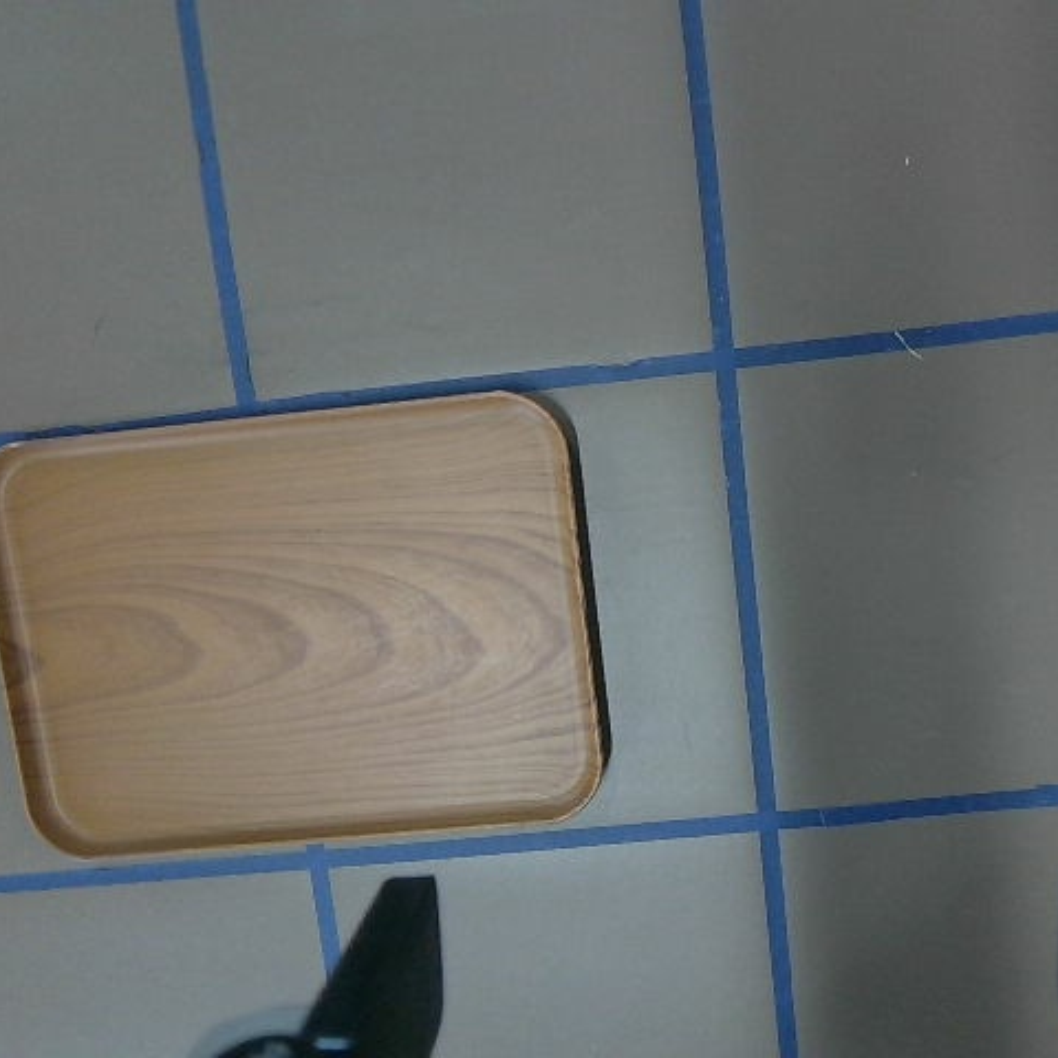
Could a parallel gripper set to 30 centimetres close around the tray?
yes

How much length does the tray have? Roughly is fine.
32 centimetres

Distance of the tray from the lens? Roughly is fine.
53 centimetres

